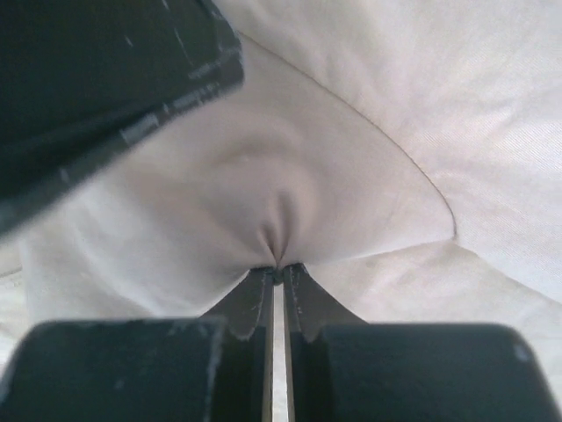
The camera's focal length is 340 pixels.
what depth is point (76, 204) at
5.7 in
Tell me if point (514, 14) is farther away than point (522, 226).
no
Does point (525, 303) lie farther from the camera than point (533, 62)?
yes
How far is point (493, 196) from where the picture was taken?
5.9 in
How far does point (493, 196) sit from point (533, 62)?
2.2 in
Report the depth value at point (154, 150).
5.5 in
